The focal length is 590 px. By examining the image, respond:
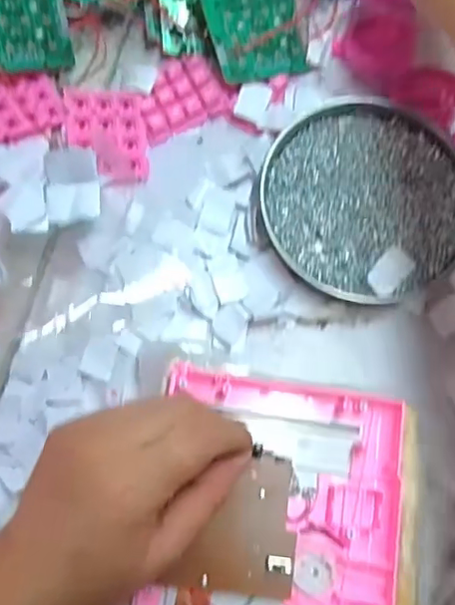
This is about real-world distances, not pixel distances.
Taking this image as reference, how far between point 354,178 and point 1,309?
0.241 metres

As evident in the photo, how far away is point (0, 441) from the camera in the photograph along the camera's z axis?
34.2 cm

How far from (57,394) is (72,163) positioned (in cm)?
13.9

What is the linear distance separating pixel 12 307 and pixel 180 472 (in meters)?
0.173

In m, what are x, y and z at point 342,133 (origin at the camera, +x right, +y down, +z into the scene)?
(0.077, -0.112, 0.399)

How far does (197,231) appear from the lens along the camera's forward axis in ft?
1.275

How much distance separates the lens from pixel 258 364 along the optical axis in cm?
36.9

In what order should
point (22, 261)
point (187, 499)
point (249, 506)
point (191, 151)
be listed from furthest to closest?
point (191, 151) → point (22, 261) → point (249, 506) → point (187, 499)

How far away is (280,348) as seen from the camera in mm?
373

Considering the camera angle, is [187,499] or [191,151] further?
[191,151]

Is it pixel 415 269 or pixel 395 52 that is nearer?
pixel 415 269

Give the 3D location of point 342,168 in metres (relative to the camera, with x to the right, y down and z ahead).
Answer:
(0.076, -0.088, 0.397)

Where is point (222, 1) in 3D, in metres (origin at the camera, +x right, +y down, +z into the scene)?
(-0.004, -0.197, 0.398)

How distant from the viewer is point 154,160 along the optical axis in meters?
0.398

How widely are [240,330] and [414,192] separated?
0.146m

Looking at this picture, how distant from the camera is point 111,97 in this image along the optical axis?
1.294 ft

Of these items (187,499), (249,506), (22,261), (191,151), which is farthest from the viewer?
(191,151)

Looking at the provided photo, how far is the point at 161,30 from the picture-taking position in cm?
40.8

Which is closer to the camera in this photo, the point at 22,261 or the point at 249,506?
the point at 249,506

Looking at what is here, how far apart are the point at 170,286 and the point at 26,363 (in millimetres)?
101

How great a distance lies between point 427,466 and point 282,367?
107 millimetres

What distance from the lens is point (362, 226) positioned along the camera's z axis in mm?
391

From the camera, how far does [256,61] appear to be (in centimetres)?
40.6
